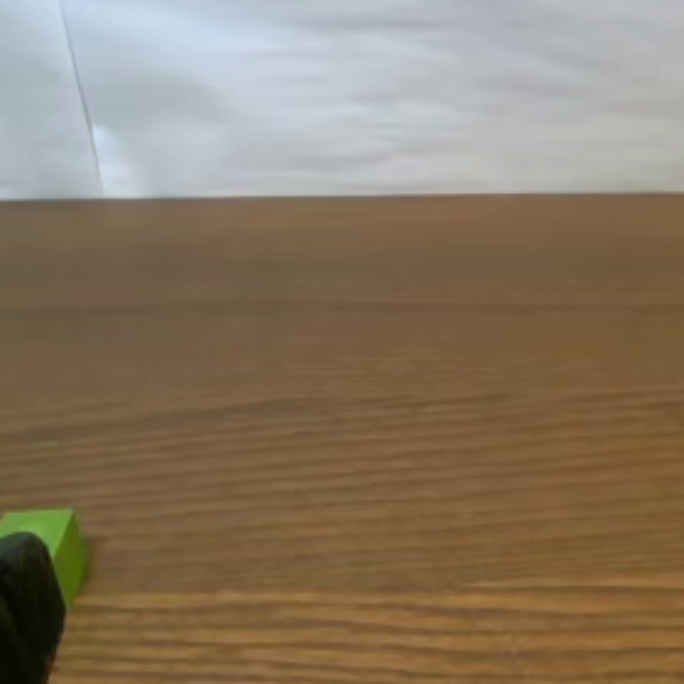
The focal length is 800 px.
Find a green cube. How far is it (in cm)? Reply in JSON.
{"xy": [62, 525], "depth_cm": 30.1}
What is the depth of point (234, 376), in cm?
42.8
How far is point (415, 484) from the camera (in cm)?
36.1
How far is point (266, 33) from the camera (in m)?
0.558
